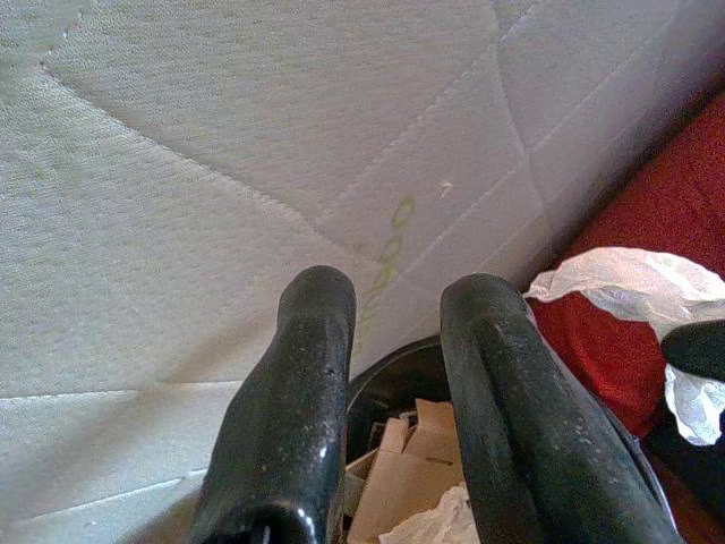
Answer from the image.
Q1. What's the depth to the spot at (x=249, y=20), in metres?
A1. 0.115 metres

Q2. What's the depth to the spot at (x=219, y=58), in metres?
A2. 0.118 metres

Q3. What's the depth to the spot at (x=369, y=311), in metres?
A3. 0.293 metres

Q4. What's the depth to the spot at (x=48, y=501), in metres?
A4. 0.238 metres

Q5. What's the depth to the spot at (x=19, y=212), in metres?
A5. 0.118 metres

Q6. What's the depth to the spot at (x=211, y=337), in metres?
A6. 0.210 metres

